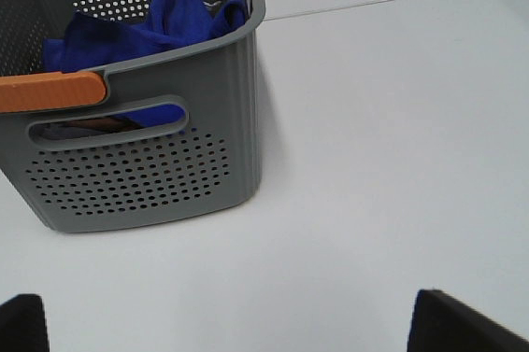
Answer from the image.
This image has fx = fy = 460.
Prompt: What is the fingertip distance to the orange handle at (20, 91), in centimeters? Return JSON.
Response: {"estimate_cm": 26.0}

Prompt: Is the arm lined up on the grey perforated basket at (146, 172), give or take 5cm? Return JSON.
Response: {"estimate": false}

Prompt: State the up/down offset of the royal-blue towel at (133, 33) from the gripper's pointing line in the gripper's frame. [centimeters] Return JSON. Count up as positive.
Response: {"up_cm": 6.7}

